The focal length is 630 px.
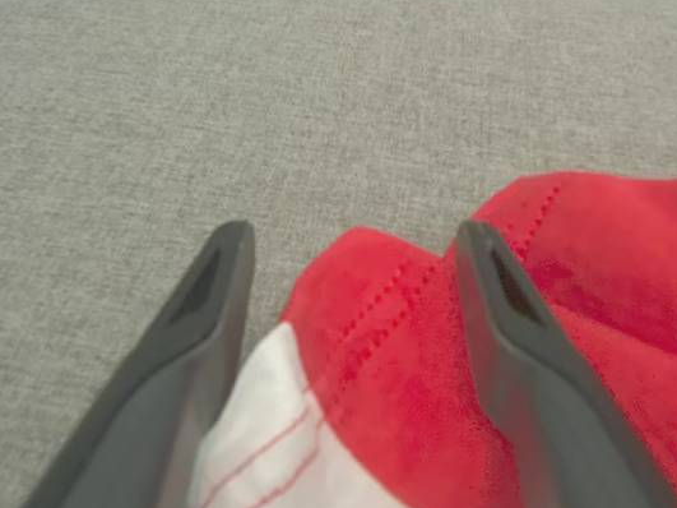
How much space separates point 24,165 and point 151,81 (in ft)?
0.144

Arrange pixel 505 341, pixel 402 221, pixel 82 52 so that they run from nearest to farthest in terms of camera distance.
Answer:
pixel 505 341 → pixel 402 221 → pixel 82 52

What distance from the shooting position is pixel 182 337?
81mm

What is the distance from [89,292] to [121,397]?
6.8 centimetres

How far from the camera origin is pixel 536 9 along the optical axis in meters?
0.218

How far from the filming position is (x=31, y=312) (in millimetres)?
130

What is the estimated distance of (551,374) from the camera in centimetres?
7.9

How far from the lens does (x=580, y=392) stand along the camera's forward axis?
7.6 centimetres

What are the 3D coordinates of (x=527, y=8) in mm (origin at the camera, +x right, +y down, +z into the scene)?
(68, -88, 218)

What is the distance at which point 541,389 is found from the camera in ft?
0.256

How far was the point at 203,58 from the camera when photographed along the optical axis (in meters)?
0.186

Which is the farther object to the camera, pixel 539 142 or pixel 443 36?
pixel 443 36

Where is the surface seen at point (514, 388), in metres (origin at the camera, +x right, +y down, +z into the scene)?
(0.023, 0.017, 0.082)

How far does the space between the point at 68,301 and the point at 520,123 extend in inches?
4.87

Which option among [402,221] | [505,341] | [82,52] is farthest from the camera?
[82,52]

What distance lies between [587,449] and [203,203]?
0.342ft

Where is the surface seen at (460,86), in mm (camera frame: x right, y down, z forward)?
(36, -50, 182)

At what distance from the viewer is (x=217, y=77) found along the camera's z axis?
7.09 inches

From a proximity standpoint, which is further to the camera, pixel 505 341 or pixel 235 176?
pixel 235 176

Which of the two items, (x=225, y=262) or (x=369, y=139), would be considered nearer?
(x=225, y=262)

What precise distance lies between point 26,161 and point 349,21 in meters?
0.110

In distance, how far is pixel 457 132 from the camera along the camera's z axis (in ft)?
0.549

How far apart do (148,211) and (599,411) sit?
109mm
